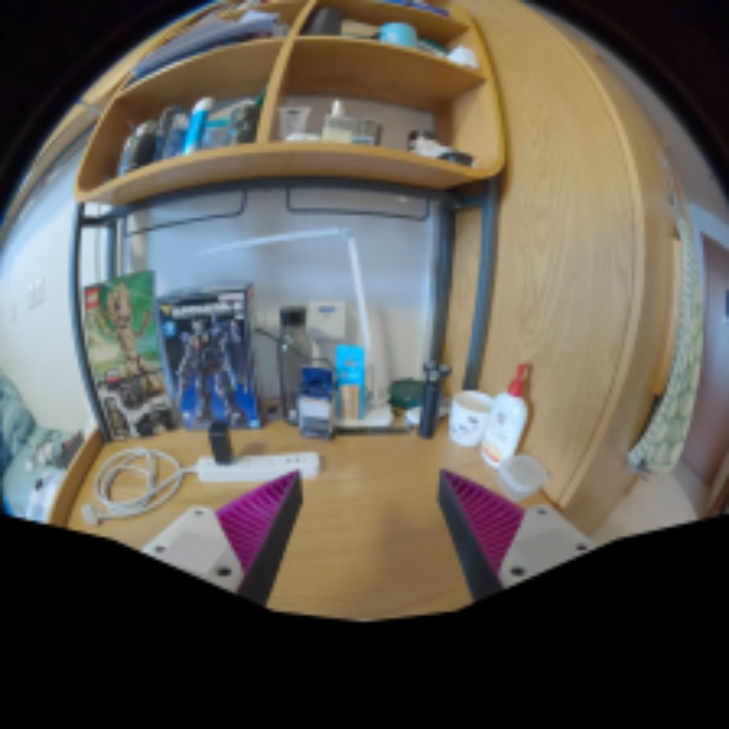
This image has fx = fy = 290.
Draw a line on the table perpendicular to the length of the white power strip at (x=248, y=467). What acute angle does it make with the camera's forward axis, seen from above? 14°
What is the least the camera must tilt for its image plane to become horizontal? 68°
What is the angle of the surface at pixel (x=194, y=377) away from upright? 2°
